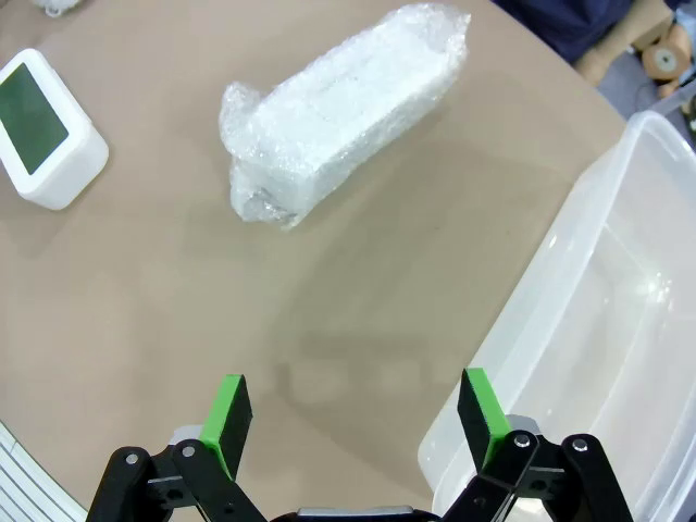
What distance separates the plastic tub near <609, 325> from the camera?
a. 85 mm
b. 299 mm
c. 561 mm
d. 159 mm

b

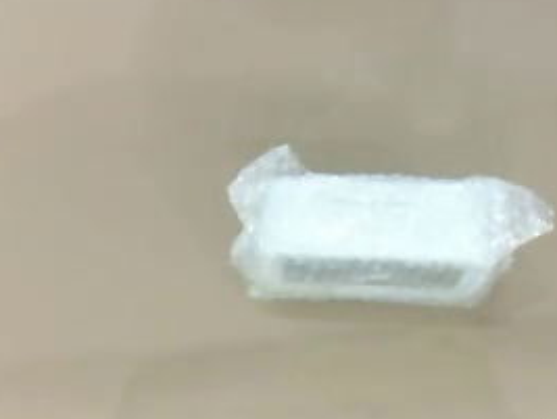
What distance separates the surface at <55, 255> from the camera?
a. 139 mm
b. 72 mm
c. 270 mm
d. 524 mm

d

